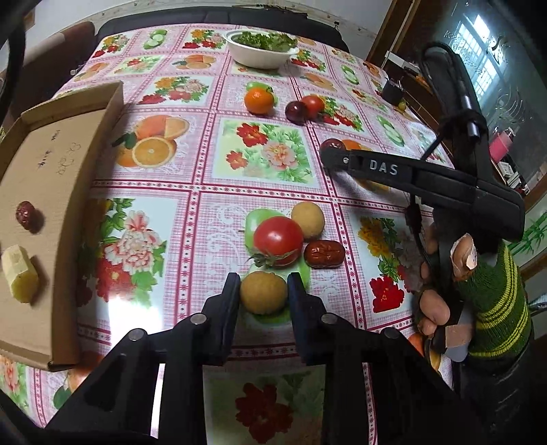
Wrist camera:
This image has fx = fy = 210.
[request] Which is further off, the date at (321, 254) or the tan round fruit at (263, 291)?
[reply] The date.
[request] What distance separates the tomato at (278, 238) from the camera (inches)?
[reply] 5.0 inches.
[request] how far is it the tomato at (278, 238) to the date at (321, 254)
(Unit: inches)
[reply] 1.4 inches.
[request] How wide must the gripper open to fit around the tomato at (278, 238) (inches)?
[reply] 1.2 inches.
